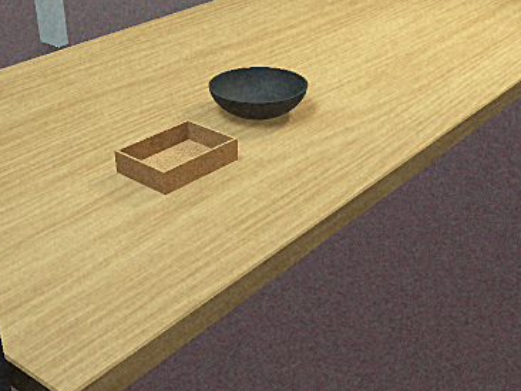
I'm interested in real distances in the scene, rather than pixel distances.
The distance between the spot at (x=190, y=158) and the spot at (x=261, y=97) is 18.5 centimetres.
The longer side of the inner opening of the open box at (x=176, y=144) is 10.0 centimetres.
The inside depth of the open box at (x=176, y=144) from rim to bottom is 2.3 centimetres.
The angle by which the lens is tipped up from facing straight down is 61°.
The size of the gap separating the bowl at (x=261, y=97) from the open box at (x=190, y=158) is 5.4 centimetres.
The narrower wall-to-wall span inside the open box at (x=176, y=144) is 7.1 centimetres.
